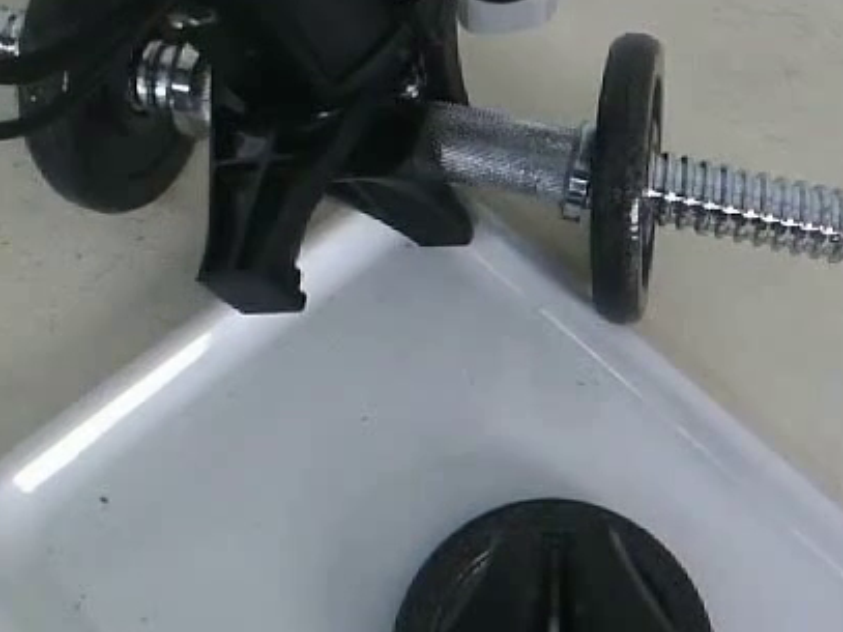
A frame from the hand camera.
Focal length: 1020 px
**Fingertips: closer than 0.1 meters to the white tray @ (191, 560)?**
nope

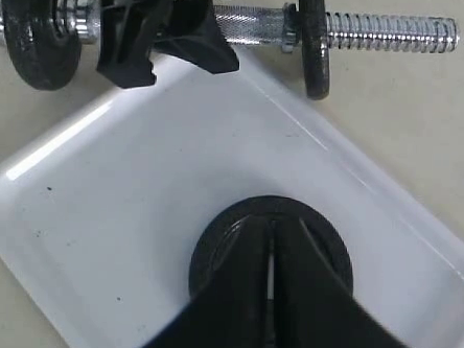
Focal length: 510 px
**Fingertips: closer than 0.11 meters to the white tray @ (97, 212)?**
nope

